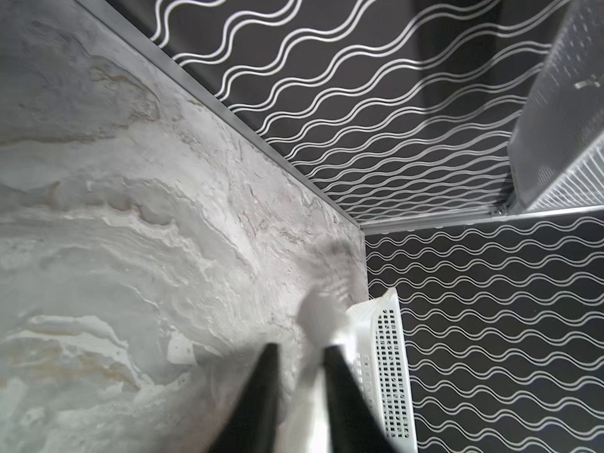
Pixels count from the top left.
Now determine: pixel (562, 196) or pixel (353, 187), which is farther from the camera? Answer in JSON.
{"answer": "pixel (353, 187)"}
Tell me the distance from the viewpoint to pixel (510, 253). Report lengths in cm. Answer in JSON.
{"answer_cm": 67.2}
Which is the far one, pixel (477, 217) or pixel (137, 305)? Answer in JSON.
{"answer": "pixel (477, 217)"}
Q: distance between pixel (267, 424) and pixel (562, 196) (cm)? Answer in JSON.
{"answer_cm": 33.3}
